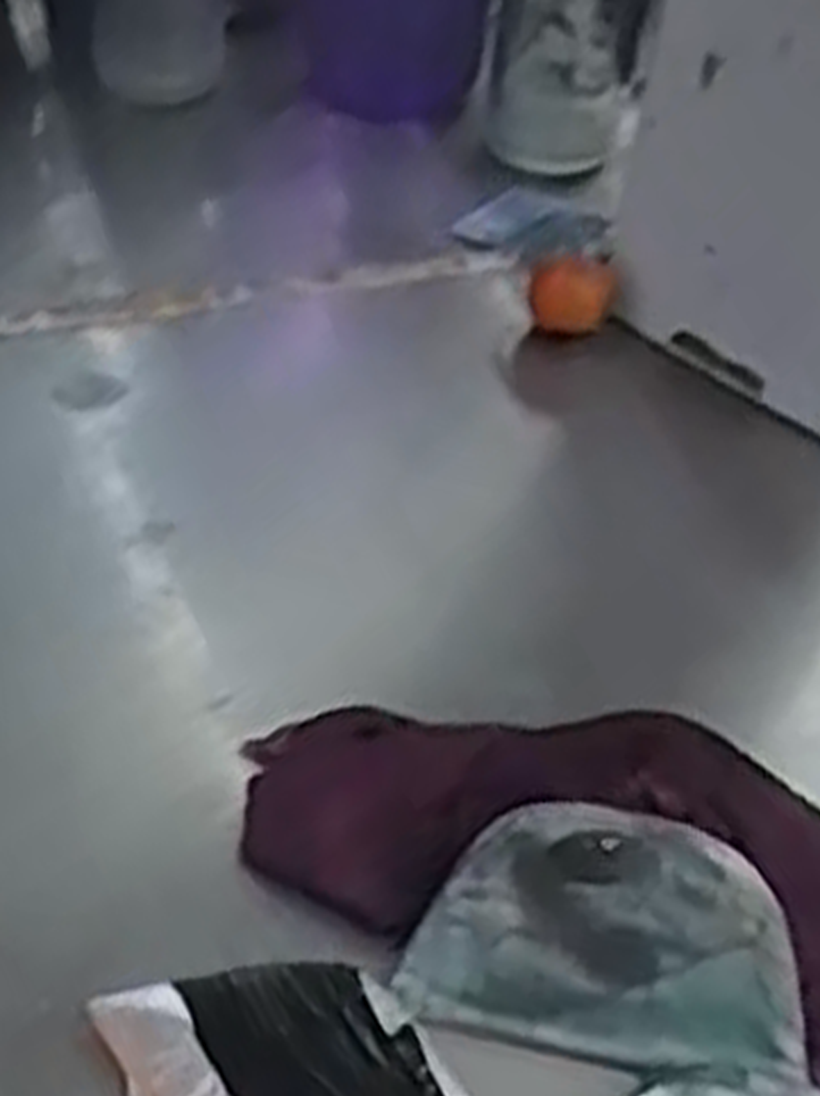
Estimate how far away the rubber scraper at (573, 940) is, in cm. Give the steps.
Edges: (396, 964), (807, 1054)
Physical size ≈ 9.4 cm
Apparent size = √((807 − 396)² + (1054 − 964)²) = 421 px
Focal length ≈ 1780 px
Depth = focal length × physical size / apparent size = 1780 × 9.4 / 421 = 39.7 cm
